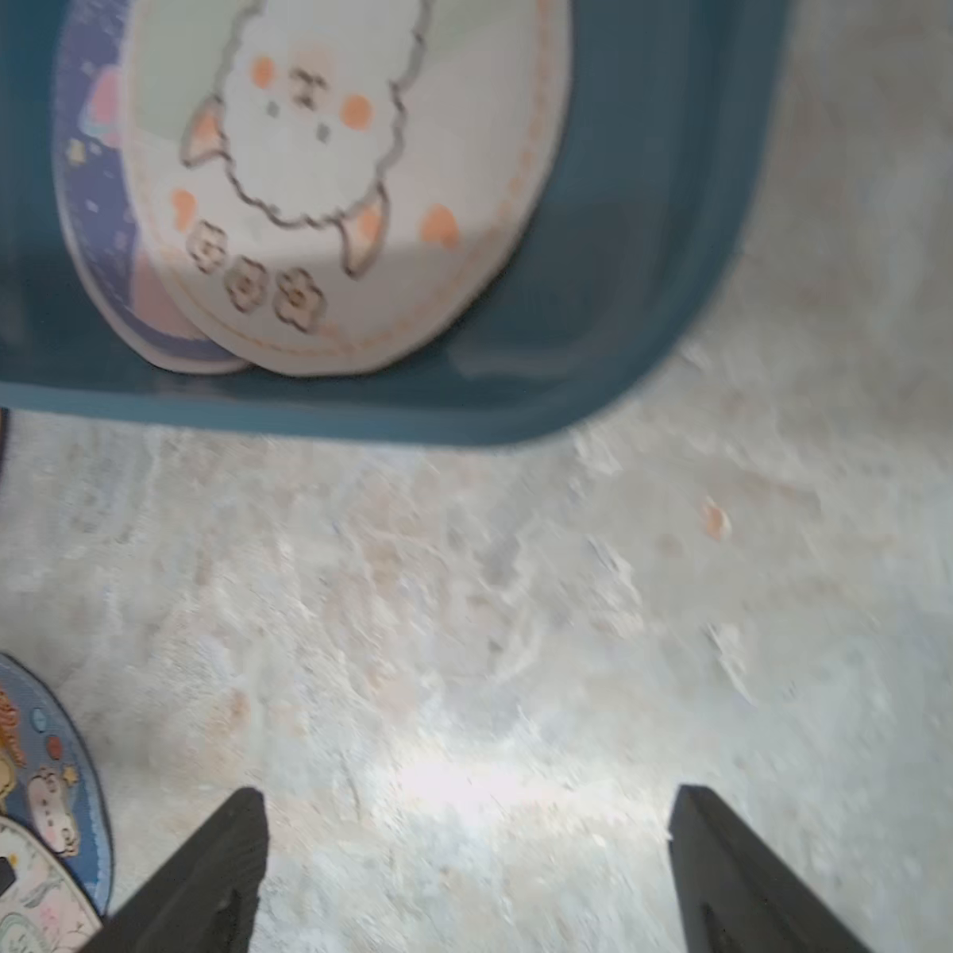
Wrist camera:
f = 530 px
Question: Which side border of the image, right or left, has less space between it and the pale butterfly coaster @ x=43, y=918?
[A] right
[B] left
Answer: B

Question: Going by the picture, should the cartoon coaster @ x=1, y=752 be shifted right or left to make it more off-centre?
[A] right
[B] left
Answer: B

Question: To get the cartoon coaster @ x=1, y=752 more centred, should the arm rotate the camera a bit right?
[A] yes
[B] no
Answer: B

